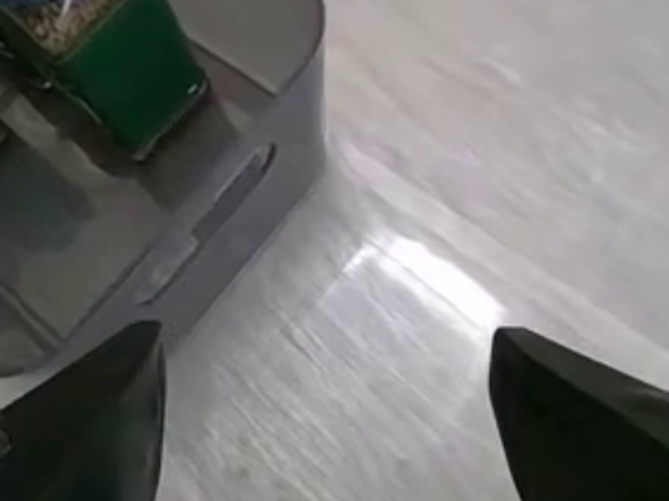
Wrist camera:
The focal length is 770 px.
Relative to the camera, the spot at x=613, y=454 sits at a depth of 7.8 centimetres.
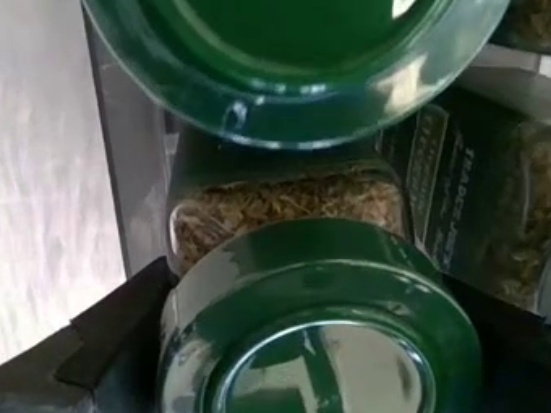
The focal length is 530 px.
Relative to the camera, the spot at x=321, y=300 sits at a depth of 6.5 centimetres.
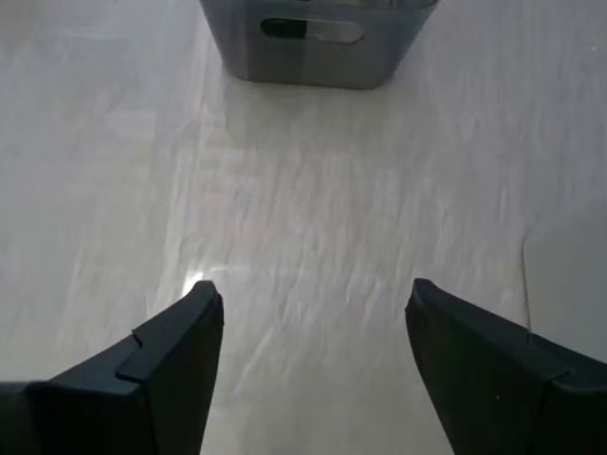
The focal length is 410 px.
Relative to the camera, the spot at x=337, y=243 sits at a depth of 26.1 centimetres.
